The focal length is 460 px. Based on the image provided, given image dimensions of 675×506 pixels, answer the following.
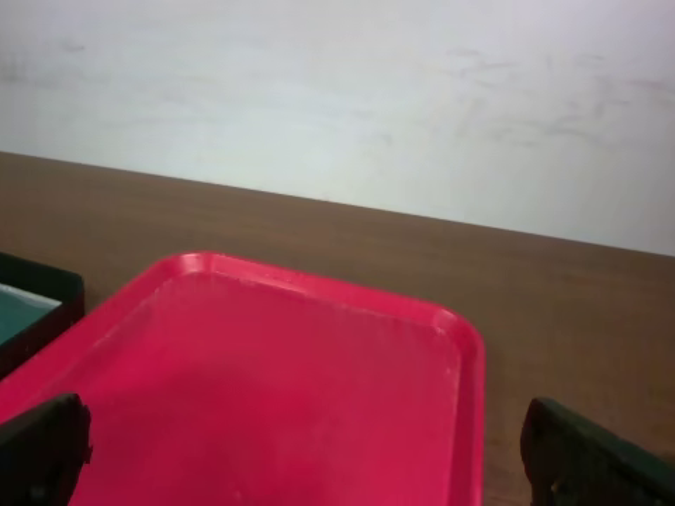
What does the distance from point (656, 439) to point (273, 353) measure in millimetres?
275

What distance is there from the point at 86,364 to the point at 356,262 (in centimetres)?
28.5

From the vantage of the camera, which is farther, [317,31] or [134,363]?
[317,31]

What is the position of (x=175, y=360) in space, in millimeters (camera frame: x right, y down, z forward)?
(-124, 82, 339)

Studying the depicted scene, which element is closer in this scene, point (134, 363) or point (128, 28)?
point (134, 363)

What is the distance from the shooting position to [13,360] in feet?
0.958

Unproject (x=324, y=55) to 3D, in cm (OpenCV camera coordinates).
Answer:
(-1.7, -24.4, 56.3)

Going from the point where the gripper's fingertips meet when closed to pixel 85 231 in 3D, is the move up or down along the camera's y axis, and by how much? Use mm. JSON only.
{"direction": "up", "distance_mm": 60}

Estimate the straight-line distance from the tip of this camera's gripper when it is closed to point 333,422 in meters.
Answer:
0.226

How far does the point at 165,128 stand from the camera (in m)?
0.647

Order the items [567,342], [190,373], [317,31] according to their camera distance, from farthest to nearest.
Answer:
1. [317,31]
2. [567,342]
3. [190,373]

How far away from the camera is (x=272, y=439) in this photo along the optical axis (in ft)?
0.944

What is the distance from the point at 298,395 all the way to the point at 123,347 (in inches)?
5.64

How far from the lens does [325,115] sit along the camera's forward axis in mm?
596

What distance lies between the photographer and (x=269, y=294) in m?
0.427

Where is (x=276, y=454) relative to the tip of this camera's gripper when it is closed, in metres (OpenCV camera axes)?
(-0.030, 0.089, 0.183)

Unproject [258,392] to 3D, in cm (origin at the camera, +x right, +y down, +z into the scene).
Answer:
(-5.7, 9.9, 32.1)

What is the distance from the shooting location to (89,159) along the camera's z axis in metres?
0.696

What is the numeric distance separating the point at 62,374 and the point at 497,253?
0.464 meters

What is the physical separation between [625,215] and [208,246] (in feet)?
1.651

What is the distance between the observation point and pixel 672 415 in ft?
1.155

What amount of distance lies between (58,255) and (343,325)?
0.309 metres

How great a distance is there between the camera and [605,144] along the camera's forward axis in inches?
21.66

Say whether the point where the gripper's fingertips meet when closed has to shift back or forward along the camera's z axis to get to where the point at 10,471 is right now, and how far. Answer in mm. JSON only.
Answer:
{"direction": "back", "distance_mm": 27}

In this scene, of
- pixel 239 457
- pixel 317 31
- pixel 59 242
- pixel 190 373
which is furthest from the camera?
pixel 317 31

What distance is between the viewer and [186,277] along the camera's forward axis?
1.434 ft

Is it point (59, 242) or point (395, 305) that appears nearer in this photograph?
point (395, 305)
